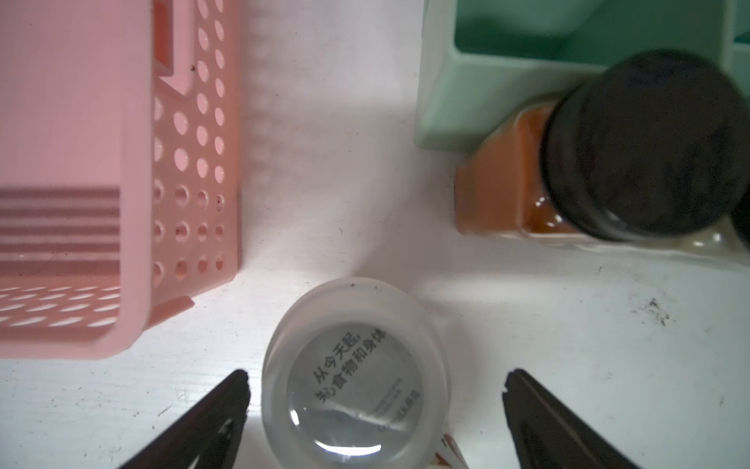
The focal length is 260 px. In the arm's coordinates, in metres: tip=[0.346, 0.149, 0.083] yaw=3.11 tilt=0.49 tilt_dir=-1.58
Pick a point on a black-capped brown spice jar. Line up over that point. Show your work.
Black-capped brown spice jar: at (633, 146)
Going straight down, the gripper lands at: (377, 320)
Offset right in the picture ≈ 0.062 m
Offset up in the picture ≈ 0.070 m
Picture right, in the arm's axes = (cos(yaw), sin(yaw)) = (cos(3.11), sin(3.11)) = (-1.000, 0.032)
Picture up, in the arm's axes = (-sin(yaw), cos(yaw)) = (-0.032, -1.000)
Move = offset right × picture right + offset up × picture up = 0.062 × (-1.000, 0.032) + 0.070 × (-0.032, -1.000) = (-0.064, -0.068) m
New position = tip + move = (0.346, 0.149) + (-0.064, -0.068) = (0.282, 0.081) m
Length of the move = √((-0.064)² + (-0.068)²) = 0.093 m
Lined up already (within 0.02 m)? 0.093 ≥ 0.02, so no
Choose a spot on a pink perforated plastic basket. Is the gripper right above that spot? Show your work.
Pink perforated plastic basket: at (80, 163)
Going straight down, the gripper lands at: (377, 320)
Offset right in the picture ≈ -0.191 m
Offset up in the picture ≈ 0.091 m
Picture right, in the arm's axes = (cos(yaw), sin(yaw)) = (cos(3.11), sin(3.11)) = (-1.000, 0.032)
Picture up, in the arm's axes = (-sin(yaw), cos(yaw)) = (-0.032, -1.000)
Move = offset right × picture right + offset up × picture up = -0.191 × (-1.000, 0.032) + 0.091 × (-0.032, -1.000) = (0.188, -0.097) m
New position = tip + move = (0.346, 0.149) + (0.188, -0.097) = (0.534, 0.052) m
Length of the move = √(0.188² + (-0.097)²) = 0.212 m
Lined up (within 0.02 m)? 0.212 ≥ 0.02, so no
